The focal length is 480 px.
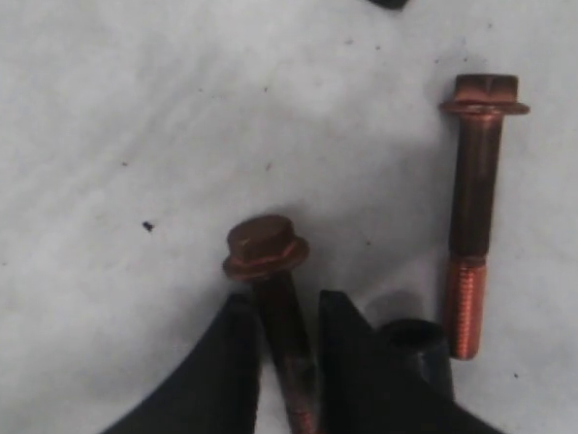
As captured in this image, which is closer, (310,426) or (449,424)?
(449,424)

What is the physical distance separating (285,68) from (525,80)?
65 millimetres

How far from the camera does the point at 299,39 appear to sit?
0.357 feet

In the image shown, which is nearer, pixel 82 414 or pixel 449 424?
pixel 449 424

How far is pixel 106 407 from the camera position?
11.3 centimetres

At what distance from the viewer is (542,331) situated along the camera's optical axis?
0.466ft

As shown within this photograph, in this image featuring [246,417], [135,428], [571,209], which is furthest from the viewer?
[571,209]

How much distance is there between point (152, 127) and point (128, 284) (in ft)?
0.118

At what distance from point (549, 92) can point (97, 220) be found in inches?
4.67

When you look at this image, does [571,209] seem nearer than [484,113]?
No

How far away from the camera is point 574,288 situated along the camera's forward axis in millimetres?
142

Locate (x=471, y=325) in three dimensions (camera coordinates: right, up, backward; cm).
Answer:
(4.7, -2.8, -12.5)

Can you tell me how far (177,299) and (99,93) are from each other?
0.049m

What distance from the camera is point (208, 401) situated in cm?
7.3

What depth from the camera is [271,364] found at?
0.118 m

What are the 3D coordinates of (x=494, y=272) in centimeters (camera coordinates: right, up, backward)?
(5.6, -1.5, -13.4)

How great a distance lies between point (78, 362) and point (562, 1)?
0.489ft

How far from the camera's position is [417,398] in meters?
0.074

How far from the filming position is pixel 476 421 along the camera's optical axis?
2.66 inches

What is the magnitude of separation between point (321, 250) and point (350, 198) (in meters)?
0.015

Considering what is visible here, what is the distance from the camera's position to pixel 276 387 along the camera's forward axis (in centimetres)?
12.0

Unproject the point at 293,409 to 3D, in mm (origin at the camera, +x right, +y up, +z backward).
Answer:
(1, -44, -114)

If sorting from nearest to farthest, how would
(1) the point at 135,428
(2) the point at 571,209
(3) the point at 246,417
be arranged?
(1) the point at 135,428
(3) the point at 246,417
(2) the point at 571,209
